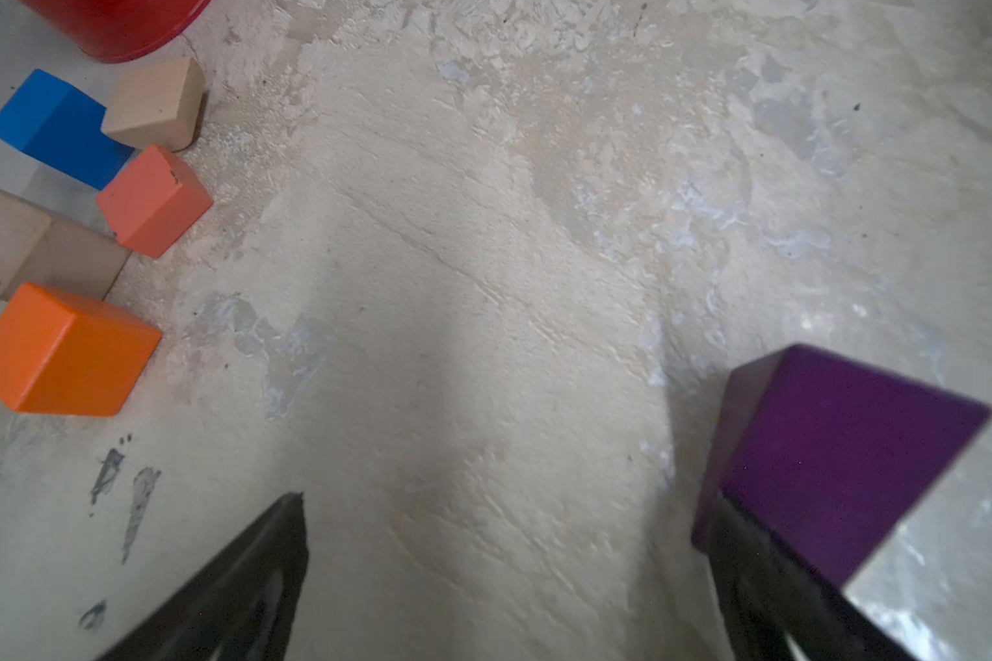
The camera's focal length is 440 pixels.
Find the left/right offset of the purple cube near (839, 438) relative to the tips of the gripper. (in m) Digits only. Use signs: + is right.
+0.057
